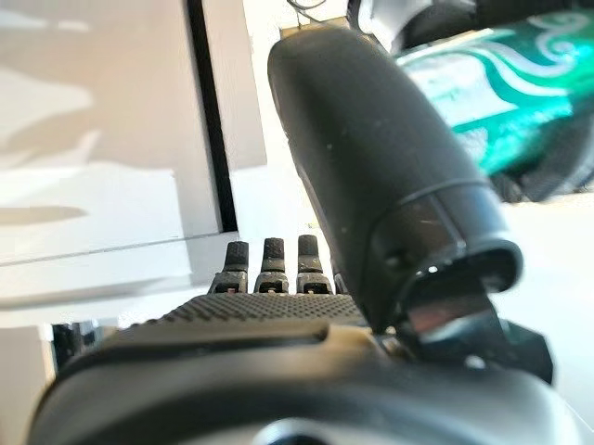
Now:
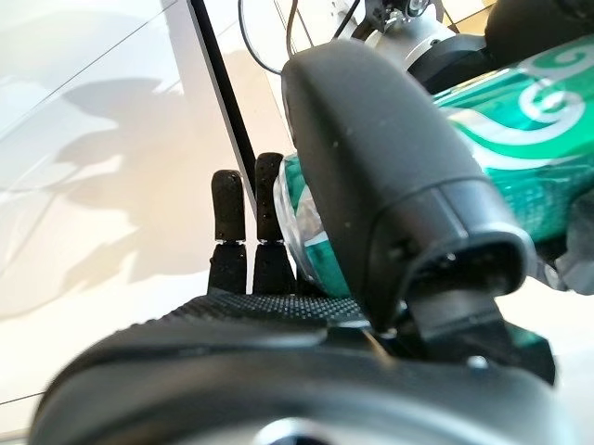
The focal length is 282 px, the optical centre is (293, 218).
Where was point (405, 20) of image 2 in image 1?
out of view
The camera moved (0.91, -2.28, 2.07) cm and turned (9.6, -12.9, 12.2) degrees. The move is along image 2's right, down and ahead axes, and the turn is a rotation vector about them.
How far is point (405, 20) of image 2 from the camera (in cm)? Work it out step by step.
Same point in image 1: out of view, so can't triangulate
Estimated depth ≈ 20.6 cm
